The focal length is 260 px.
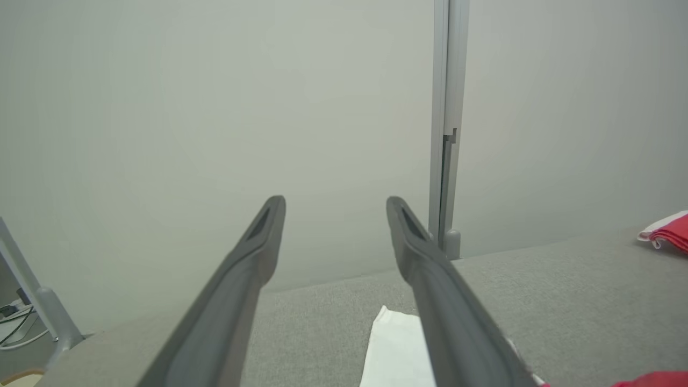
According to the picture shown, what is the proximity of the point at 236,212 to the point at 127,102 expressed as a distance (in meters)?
0.303

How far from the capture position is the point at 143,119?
511 millimetres

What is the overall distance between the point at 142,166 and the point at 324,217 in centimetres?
40.6

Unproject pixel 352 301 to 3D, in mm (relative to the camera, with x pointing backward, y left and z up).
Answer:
(-340, -14, -148)

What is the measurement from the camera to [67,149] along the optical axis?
51.3cm

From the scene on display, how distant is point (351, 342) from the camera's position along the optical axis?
0.280 m

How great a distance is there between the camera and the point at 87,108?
1.609 feet

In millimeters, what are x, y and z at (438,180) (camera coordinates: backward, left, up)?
(-642, -236, 17)

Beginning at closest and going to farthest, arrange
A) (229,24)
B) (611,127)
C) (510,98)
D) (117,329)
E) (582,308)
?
(582,308), (117,329), (229,24), (510,98), (611,127)

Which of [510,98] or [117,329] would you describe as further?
[510,98]

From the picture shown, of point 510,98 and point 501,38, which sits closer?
point 501,38

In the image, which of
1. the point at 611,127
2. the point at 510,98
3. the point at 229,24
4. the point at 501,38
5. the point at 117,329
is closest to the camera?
the point at 117,329

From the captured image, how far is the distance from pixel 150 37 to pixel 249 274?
585 mm

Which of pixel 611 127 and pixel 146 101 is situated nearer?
pixel 146 101

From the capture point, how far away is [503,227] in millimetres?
714

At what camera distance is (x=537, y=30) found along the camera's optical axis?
1.736ft

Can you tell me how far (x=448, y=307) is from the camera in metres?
0.062

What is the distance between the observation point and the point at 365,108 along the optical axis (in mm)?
554

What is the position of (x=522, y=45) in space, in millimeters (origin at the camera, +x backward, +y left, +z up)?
(-538, -381, 301)

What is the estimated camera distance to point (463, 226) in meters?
0.698

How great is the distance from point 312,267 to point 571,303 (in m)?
0.529

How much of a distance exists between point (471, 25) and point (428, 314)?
0.621 meters

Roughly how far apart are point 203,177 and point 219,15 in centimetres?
31.6
